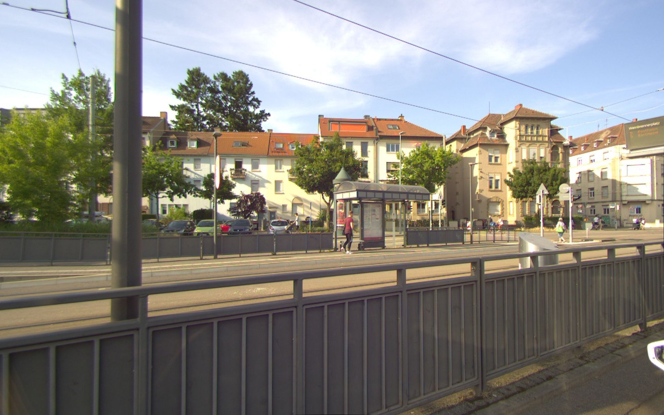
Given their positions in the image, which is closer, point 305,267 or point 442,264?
point 305,267

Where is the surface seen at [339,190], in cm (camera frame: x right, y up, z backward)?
(21, 83, -1515)

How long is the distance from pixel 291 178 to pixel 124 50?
4750 centimetres

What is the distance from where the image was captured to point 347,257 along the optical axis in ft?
40.7

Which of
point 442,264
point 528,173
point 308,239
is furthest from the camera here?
point 528,173

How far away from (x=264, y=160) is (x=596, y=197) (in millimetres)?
63074

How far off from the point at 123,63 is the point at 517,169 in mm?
47672

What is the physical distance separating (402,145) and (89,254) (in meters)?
44.4

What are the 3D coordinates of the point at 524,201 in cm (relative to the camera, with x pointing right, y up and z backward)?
(2792, 116, -5011)

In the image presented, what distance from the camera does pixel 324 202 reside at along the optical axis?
160 ft

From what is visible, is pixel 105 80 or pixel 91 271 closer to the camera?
pixel 105 80

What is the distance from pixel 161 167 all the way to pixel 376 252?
58.8ft

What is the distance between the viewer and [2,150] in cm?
1986

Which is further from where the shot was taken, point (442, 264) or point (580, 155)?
point (580, 155)

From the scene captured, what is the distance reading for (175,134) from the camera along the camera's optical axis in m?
49.7

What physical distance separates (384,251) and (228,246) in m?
6.07

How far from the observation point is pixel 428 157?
3826cm

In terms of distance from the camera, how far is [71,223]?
19.2 m

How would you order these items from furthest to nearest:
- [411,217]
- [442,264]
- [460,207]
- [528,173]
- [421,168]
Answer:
[460,207]
[411,217]
[528,173]
[421,168]
[442,264]

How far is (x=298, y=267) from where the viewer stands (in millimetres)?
10415

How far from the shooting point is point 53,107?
33212 mm

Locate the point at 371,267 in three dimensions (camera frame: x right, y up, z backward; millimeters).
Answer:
(1144, -1701, -10459)

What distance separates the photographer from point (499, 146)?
52031 mm
